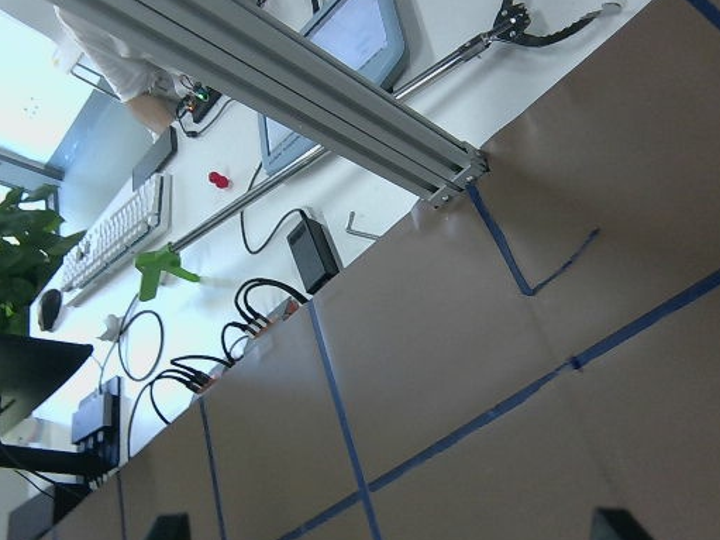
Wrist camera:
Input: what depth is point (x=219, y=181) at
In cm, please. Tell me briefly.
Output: Roughly 111 centimetres.
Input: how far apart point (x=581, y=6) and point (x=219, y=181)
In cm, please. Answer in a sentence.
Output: They're about 64 centimetres apart.
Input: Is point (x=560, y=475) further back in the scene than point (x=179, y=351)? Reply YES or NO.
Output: NO
